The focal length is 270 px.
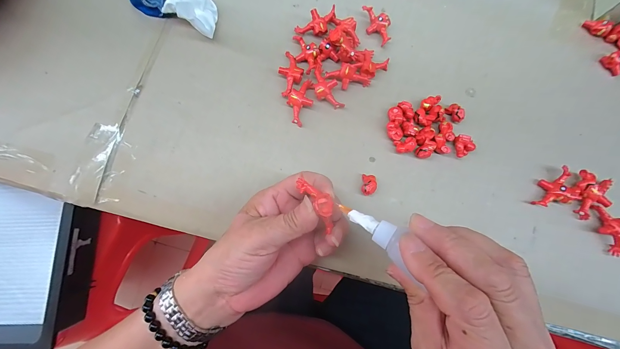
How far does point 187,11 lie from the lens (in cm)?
25.7

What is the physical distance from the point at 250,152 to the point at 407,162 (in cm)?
16.2

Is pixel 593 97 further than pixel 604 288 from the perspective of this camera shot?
Yes

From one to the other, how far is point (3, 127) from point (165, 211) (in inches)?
7.66

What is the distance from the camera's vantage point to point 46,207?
507 mm

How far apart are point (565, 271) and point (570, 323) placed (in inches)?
1.95

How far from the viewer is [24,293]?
1.572 feet

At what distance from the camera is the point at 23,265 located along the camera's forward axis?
0.483 m

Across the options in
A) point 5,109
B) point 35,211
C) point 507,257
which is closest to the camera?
point 507,257

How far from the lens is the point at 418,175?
0.911 ft

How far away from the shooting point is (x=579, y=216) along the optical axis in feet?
0.877

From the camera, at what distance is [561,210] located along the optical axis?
27.0cm

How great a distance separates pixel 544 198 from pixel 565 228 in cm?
3.7

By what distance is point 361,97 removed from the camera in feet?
0.956

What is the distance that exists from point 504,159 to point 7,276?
0.770m

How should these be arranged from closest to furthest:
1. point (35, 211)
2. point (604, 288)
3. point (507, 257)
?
point (507, 257) < point (604, 288) < point (35, 211)

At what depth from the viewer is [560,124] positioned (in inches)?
11.40

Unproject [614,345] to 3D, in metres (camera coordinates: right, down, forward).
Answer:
(0.289, 0.162, 0.255)

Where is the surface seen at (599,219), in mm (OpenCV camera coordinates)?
(283, 44, 263)

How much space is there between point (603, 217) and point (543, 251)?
0.223 ft

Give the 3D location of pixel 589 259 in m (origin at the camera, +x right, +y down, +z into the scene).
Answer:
(0.271, 0.082, 0.261)

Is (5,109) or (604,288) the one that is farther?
(5,109)
